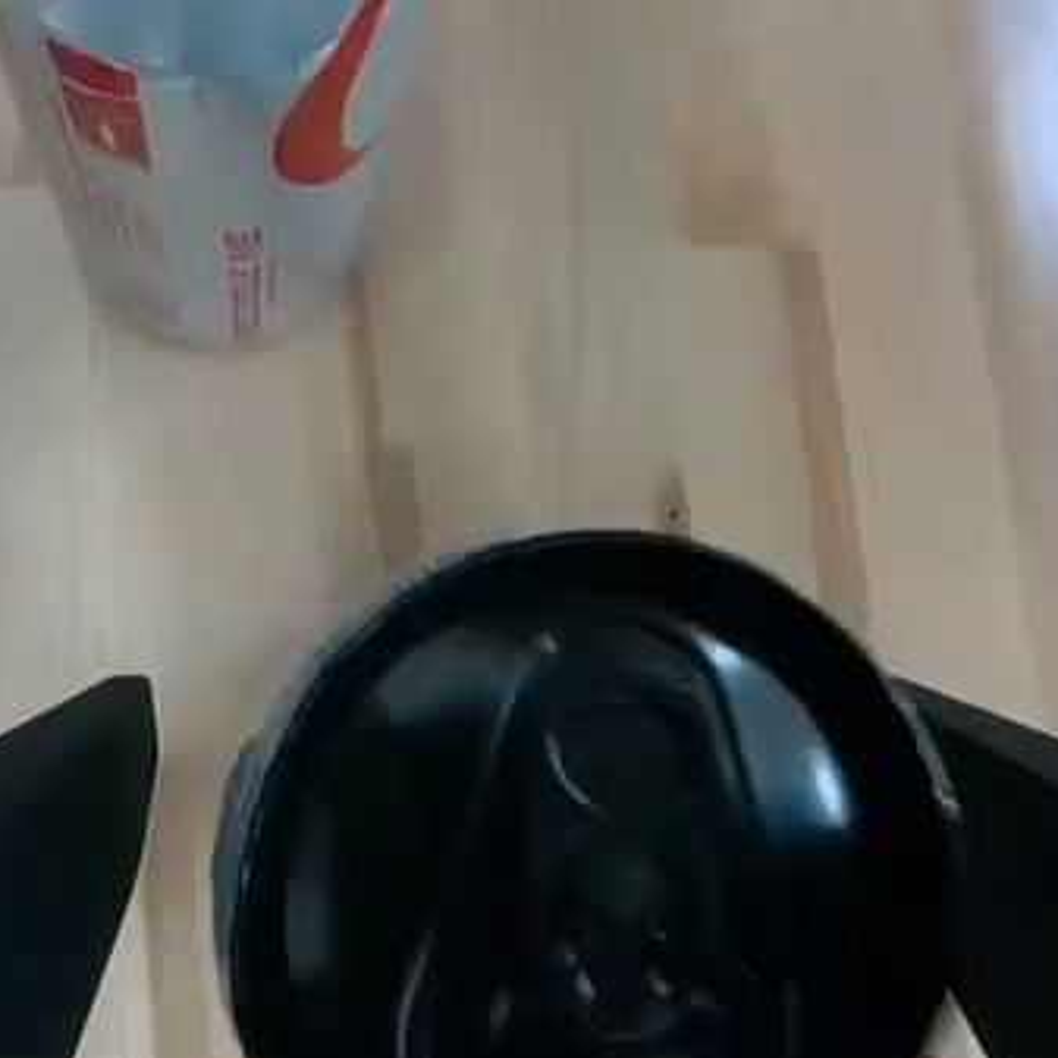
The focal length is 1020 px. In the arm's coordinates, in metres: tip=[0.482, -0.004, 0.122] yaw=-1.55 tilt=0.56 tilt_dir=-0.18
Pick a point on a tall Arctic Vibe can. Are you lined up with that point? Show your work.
Tall Arctic Vibe can: pixel (205, 105)
Spot straight below the gripper: (531, 726)
Error right in the picture: about -0.039 m
Error up in the picture: about 0.079 m
Picture right, in the arm's axes = (cos(yaw), sin(yaw)) = (cos(-1.55), sin(-1.55)) = (0.021, -1.000)
Picture up, in the arm's axes = (-sin(yaw), cos(yaw)) = (1.000, 0.021)
Move = error right * picture right + error up * picture up = -0.039 * (0.021, -1.000) + 0.079 * (1.000, 0.021) = (0.078, 0.041) m
Goal = tip + move = (0.482, -0.004) + (0.078, 0.041) = (0.560, 0.037) m
Distance to move = sqrt(0.078^2 + 0.041^2) = 0.088 m
Lined up (within 0.02 m)? 0.088 >= 0.02, so no
